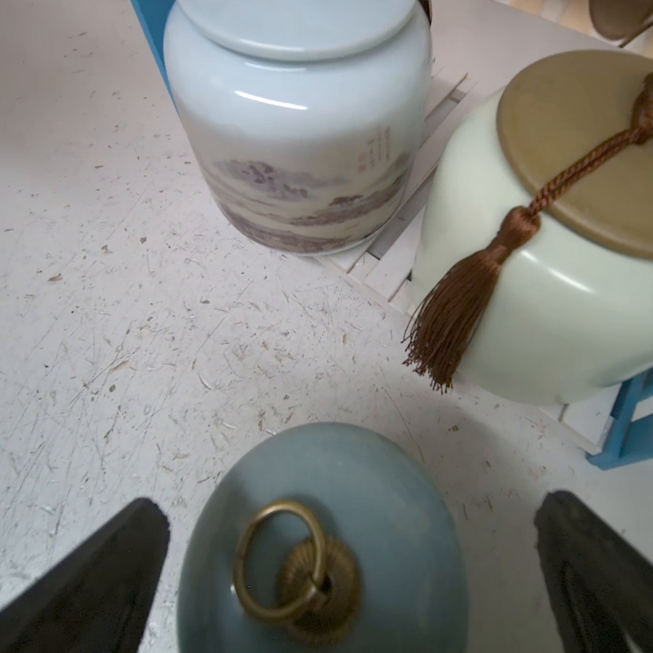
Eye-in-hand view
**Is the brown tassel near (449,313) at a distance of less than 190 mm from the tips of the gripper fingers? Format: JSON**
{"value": true}

